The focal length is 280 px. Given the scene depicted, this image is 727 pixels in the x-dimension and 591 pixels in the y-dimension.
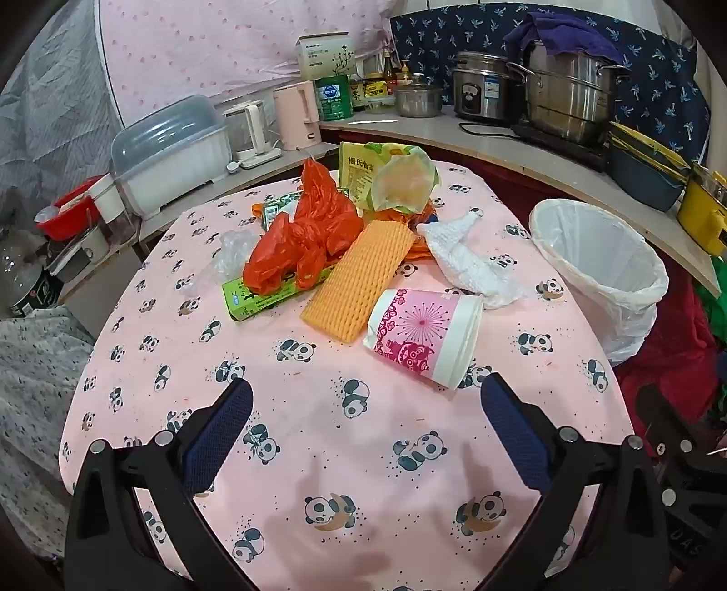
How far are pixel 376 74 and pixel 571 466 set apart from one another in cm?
143.6

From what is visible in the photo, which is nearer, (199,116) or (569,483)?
(569,483)

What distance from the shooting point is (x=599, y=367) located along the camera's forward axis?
7.19 inches

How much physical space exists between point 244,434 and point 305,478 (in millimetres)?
65

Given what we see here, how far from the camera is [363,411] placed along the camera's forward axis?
0.20 meters

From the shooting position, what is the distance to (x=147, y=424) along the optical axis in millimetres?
198

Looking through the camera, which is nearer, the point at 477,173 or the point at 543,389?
the point at 543,389

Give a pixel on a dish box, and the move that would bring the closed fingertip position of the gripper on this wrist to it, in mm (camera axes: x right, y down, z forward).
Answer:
(168, 155), offset (-566, -439, 457)

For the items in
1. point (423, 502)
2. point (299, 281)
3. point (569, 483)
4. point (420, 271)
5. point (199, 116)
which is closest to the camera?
point (569, 483)

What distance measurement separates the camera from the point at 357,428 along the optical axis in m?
0.19

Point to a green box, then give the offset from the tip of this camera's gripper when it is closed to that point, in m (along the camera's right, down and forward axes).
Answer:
(255,300), offset (-0.113, -0.029, 0.145)

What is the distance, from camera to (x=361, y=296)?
255 millimetres

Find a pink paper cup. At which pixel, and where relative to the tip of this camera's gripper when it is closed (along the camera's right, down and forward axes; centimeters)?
[423, 337], offset (4.3, -0.4, 7.0)

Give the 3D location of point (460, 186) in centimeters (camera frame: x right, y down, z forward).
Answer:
(16.8, -18.9, 44.2)

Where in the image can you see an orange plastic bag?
[305,241]

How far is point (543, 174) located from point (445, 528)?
564 mm

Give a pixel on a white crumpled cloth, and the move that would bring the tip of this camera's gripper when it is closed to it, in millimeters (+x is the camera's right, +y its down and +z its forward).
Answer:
(468,259), offset (103, -70, 131)

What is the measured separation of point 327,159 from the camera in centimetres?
82.3

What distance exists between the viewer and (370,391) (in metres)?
0.21

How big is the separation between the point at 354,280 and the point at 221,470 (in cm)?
20.9

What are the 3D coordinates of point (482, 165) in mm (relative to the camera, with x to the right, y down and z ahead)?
(262, -289, 535)

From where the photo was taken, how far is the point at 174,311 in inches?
12.42

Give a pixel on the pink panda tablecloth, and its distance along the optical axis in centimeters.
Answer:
(318,455), 17.8 centimeters
